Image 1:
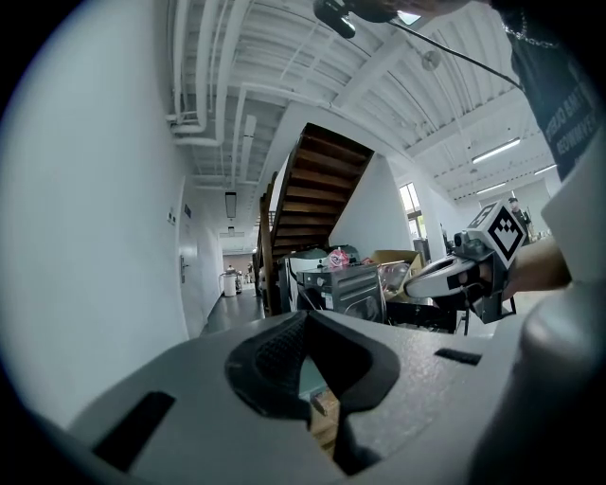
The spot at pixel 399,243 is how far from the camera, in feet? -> 6.1
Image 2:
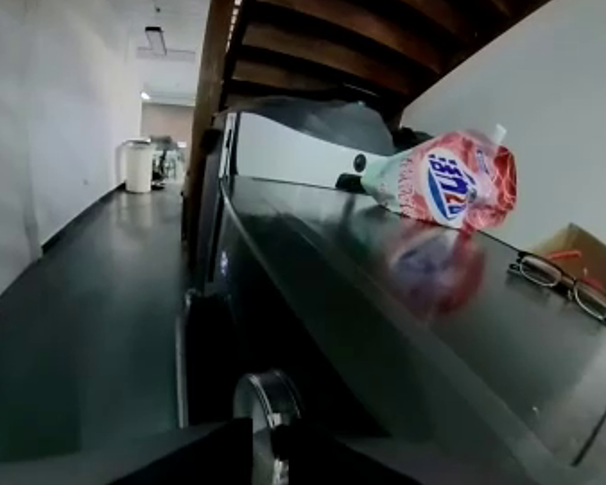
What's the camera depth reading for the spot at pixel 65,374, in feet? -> 2.5
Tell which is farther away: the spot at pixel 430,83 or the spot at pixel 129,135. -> spot at pixel 129,135
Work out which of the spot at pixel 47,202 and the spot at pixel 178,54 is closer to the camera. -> spot at pixel 47,202
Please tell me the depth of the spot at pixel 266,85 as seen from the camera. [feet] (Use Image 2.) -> 5.5
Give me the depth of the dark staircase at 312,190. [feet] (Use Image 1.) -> 7.3
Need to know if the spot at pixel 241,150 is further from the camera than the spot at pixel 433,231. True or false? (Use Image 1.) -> false
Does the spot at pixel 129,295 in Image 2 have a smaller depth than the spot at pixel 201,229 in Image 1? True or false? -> true
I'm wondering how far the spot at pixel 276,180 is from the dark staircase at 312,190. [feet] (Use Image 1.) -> 2.2
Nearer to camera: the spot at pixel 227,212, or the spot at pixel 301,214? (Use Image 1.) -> spot at pixel 301,214
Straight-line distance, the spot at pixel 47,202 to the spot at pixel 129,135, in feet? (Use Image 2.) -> 10.6
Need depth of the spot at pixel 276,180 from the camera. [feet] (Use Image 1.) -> 7.7
